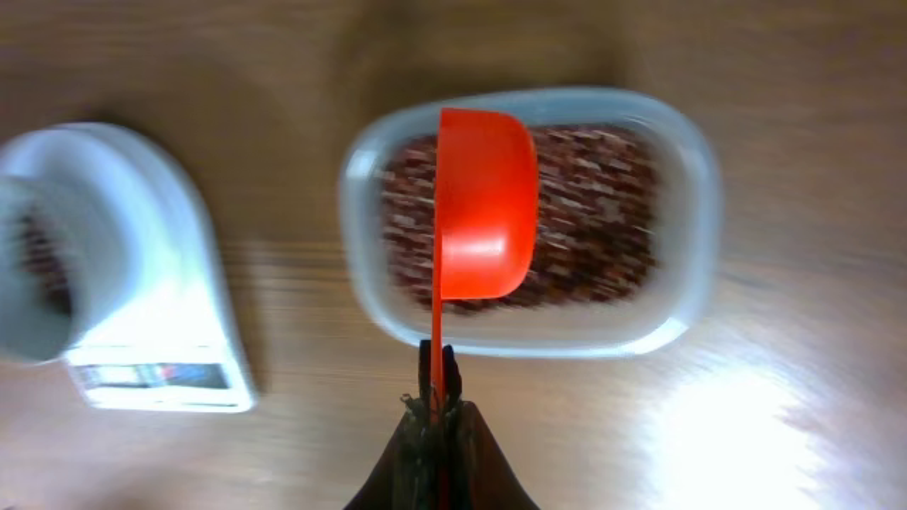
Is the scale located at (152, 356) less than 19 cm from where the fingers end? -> nope
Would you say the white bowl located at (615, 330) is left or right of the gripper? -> right
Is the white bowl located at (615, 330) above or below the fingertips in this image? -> above
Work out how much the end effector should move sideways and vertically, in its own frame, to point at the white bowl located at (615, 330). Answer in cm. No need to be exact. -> right: 8 cm and down: 5 cm
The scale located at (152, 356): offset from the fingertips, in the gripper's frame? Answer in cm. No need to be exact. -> left: 23 cm, down: 14 cm and forward: 21 cm
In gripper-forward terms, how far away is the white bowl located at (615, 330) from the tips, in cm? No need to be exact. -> 11 cm
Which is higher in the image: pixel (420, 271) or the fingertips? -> pixel (420, 271)
